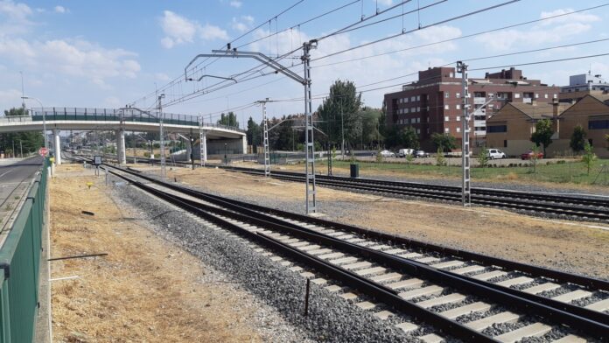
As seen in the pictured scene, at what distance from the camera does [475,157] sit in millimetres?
73688

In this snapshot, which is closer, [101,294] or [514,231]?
[101,294]

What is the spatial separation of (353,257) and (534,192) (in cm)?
1770

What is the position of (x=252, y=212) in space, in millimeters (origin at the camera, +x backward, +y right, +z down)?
(-18844, -2113, 1651)

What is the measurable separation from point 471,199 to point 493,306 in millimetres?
16203

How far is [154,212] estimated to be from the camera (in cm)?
2169

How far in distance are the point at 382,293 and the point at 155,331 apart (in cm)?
383

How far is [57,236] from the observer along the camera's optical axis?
14906 mm

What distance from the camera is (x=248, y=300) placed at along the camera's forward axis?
8.77m

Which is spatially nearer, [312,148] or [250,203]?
[312,148]

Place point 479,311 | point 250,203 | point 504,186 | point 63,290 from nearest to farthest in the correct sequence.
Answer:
point 479,311 < point 63,290 < point 250,203 < point 504,186

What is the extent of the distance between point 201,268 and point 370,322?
5.55 m

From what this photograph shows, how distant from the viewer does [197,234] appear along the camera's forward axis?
1545cm

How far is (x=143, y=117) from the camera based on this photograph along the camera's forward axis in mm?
78750

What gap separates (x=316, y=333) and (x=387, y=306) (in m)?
1.47

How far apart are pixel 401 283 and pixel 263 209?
11.7m

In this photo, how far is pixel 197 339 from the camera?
713 cm

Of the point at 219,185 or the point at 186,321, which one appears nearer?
the point at 186,321

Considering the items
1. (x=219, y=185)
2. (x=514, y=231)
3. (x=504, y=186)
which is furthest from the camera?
(x=219, y=185)

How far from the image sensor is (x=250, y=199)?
26.2 m

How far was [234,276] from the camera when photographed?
10.4 metres

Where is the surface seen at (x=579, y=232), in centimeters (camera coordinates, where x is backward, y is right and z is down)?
(-1431, 848, 187)

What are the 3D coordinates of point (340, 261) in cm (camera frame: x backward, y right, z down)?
(-1091, 85, 211)
